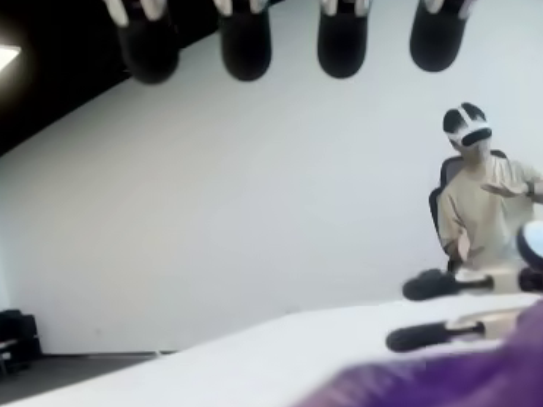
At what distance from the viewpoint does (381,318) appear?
73.2cm

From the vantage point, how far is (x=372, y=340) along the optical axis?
595 mm

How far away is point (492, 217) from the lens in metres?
2.565

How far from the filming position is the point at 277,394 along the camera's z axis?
0.436 metres

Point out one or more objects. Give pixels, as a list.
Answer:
- seated person (492, 201)
